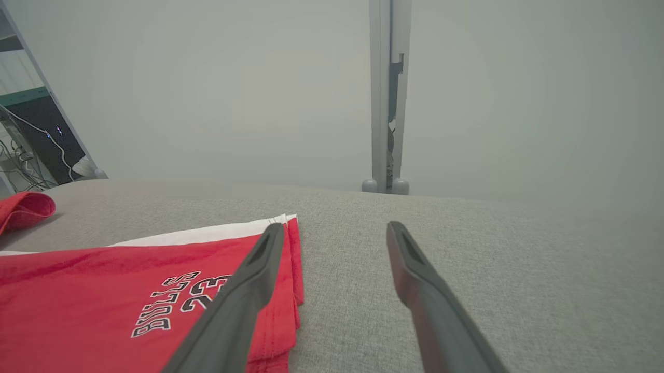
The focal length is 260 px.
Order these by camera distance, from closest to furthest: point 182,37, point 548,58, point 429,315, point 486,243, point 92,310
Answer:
point 429,315 → point 92,310 → point 486,243 → point 548,58 → point 182,37

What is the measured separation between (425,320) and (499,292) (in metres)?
0.151

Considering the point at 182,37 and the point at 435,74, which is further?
the point at 182,37

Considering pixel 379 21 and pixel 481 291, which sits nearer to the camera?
pixel 481 291

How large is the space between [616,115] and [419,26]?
0.383 meters

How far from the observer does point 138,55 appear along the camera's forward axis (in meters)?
0.611

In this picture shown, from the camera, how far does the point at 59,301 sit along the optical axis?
183 millimetres

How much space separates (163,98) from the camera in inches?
26.02

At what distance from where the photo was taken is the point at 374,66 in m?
0.497

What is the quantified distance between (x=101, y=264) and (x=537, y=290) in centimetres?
34.2

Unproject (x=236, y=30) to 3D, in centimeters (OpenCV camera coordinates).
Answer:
(-19.7, -36.5, 52.3)

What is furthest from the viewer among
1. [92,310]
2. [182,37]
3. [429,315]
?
[182,37]

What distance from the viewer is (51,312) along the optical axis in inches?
6.88

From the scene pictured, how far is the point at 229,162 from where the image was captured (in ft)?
2.362

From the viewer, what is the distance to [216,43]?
548 mm

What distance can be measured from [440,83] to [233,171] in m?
0.563

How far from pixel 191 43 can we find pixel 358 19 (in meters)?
0.377

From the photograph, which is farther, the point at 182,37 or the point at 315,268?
the point at 182,37

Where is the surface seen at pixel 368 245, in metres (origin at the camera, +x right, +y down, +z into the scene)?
(0.033, 0.036, 0.237)

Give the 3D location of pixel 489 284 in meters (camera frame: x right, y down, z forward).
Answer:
(0.118, 0.058, 0.190)

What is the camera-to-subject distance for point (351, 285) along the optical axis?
198 mm

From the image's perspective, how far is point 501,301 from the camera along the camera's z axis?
17.6cm

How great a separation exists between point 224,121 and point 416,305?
0.693 metres
